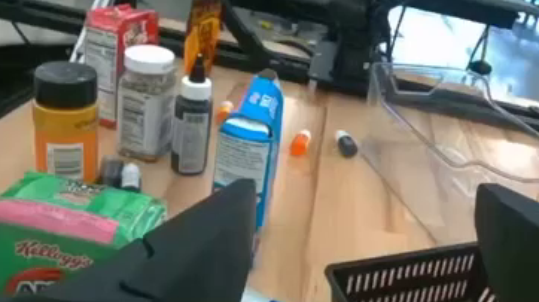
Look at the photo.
versus the jar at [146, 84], is the green packet farther or closer in camera depth?

closer

Tell me: which way should the gripper move sideways to avoid the jar, left or right?

right

Horizontally in the image, which side of the green packet is the gripper on?

right

In the image, should the jar move up or down to reach the green packet?

down

